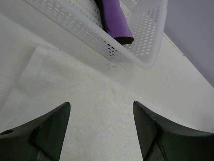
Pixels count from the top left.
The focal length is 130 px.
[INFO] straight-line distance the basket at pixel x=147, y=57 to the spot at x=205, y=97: 597 mm
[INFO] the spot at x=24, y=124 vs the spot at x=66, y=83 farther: the spot at x=66, y=83
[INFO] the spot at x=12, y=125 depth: 206 mm
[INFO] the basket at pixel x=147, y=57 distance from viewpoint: 285 mm
